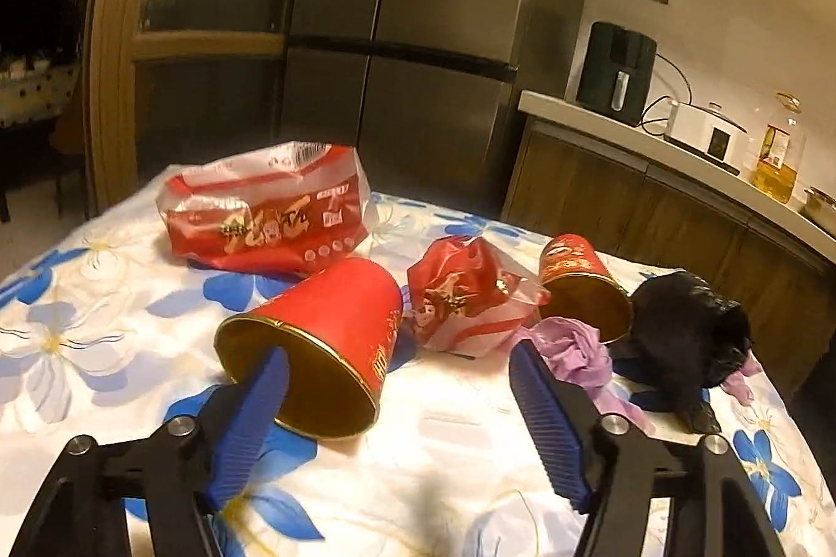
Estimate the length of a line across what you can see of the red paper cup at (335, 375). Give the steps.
Physical span ≈ 7.0 cm
Endpoints: (290, 288), (364, 431)
Span in pixels = sqrt((364 - 290)^2 + (431 - 288)^2) = 161 px
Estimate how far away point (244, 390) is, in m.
0.09
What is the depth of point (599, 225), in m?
0.83
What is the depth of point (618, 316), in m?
0.24
